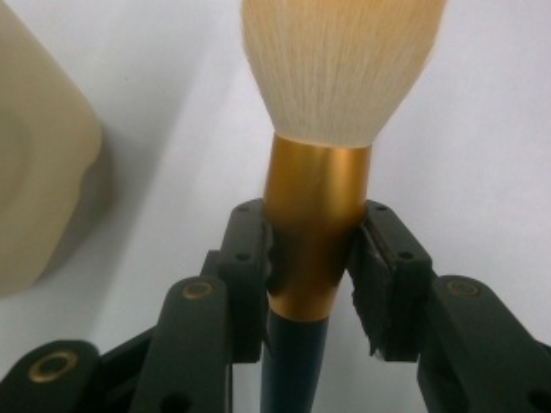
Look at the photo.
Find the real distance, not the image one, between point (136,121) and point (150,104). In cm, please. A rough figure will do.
1 cm

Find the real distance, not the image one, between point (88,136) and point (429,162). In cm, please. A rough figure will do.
14 cm

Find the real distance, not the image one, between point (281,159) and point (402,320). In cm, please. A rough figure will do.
4 cm

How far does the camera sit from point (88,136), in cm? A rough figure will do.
14 cm

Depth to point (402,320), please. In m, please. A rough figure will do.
0.07 m

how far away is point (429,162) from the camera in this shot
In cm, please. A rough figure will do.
17 cm

